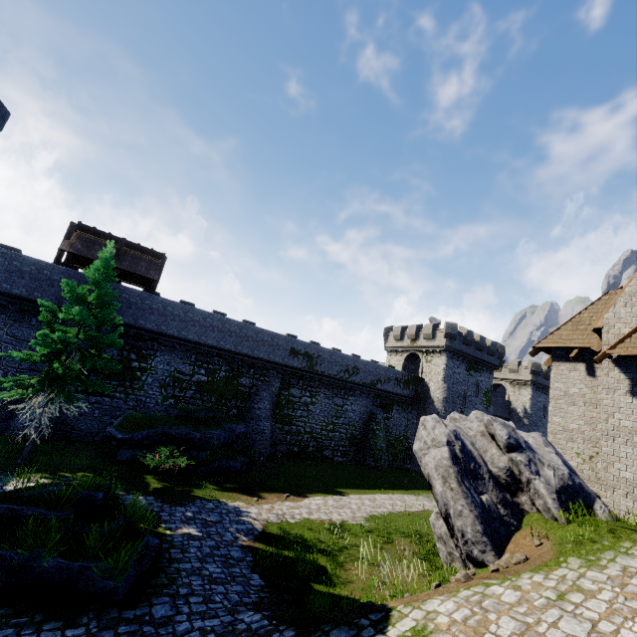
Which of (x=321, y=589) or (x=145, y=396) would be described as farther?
(x=145, y=396)

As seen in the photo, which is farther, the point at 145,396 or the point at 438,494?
the point at 145,396

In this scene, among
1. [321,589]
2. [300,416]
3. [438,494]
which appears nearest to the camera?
[321,589]

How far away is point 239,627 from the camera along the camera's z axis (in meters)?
6.81

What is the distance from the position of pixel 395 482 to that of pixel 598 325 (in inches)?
814

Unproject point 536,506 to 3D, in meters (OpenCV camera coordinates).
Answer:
(6.74, 5.78, 9.82)

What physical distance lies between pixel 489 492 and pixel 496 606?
14.8 ft

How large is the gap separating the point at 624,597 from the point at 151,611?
9.65 meters

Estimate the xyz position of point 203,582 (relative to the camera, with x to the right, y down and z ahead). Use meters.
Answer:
(-3.07, 7.07, 8.52)

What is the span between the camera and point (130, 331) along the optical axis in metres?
22.7

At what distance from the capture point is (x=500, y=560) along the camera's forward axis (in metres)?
8.78

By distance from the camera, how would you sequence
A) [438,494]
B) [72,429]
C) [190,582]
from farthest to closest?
[72,429]
[438,494]
[190,582]

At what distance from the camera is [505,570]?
7566 millimetres

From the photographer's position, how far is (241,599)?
26.7 ft

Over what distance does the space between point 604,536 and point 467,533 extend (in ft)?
11.0

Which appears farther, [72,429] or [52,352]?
[72,429]

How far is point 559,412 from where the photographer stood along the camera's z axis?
45.7 ft

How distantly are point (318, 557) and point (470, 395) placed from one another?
109 feet

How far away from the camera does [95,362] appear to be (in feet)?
49.0

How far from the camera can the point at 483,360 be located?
39750 millimetres

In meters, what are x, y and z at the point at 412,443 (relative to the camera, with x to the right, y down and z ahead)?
(10.95, 14.54, 37.06)

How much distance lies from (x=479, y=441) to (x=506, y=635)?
645 centimetres

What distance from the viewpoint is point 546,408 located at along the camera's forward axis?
4825 centimetres
